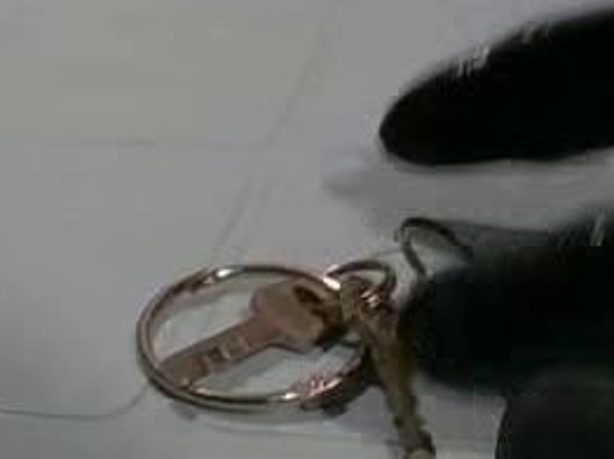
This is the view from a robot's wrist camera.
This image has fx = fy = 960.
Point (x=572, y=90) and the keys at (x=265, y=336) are 8.6 centimeters apart.
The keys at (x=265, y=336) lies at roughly 16.6 centimeters from the camera.
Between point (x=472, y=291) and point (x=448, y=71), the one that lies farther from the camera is point (x=448, y=71).
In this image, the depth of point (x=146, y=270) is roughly 18.5 centimeters.
